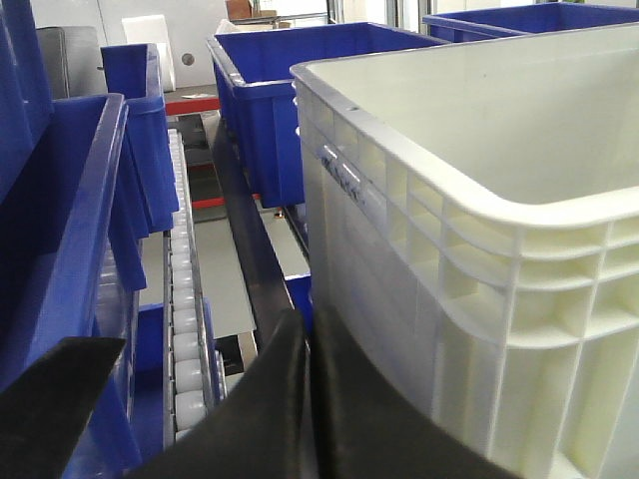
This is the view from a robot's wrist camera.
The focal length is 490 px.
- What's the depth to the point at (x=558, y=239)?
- 15.6 cm
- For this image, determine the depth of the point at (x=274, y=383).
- 8.3 cm
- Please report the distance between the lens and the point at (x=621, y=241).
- 15.9 cm
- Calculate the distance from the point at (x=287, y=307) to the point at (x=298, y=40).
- 74.2 cm
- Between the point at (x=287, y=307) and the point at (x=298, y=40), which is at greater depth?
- the point at (x=298, y=40)
